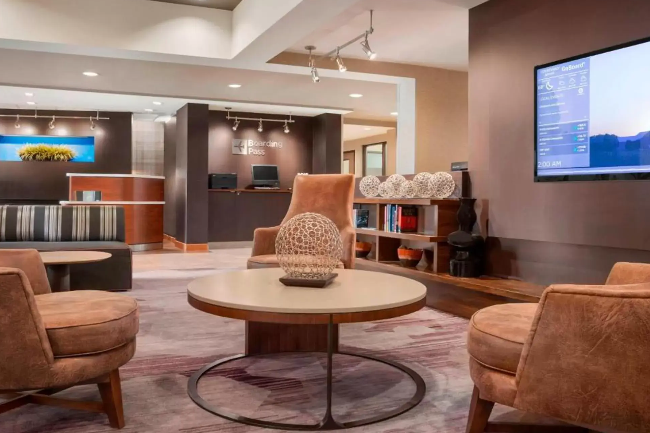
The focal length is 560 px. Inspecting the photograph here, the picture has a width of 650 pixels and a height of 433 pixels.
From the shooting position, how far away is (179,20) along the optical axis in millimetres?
5557

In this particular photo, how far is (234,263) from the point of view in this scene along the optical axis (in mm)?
7433

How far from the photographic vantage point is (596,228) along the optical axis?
148 inches

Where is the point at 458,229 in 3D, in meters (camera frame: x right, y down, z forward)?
(1.12, 0.11, 4.77)

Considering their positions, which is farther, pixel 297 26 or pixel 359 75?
pixel 359 75

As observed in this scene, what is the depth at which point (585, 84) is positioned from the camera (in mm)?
3821

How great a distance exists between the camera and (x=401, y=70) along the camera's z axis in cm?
695

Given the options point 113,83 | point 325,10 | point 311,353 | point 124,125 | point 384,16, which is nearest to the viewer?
point 311,353

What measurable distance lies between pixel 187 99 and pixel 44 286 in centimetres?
554

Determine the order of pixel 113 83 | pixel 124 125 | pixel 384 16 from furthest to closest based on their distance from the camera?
pixel 124 125 → pixel 113 83 → pixel 384 16

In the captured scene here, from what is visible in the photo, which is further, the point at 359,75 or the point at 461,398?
the point at 359,75

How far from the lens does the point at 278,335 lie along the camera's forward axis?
317 centimetres

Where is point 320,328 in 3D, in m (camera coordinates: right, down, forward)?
(-0.03, 0.64, 3.24)

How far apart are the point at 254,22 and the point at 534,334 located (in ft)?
13.8

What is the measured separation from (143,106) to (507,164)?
7.50 meters

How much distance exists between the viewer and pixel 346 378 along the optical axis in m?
2.81

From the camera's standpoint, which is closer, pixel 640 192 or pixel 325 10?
pixel 640 192

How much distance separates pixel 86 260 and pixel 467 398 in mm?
2743

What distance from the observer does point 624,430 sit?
69.7 inches

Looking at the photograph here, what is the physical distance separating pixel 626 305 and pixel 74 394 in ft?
7.39

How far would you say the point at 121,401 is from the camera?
2.18 m

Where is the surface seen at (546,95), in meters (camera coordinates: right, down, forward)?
(1.61, -0.89, 4.12)

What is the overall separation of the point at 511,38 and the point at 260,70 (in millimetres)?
3313
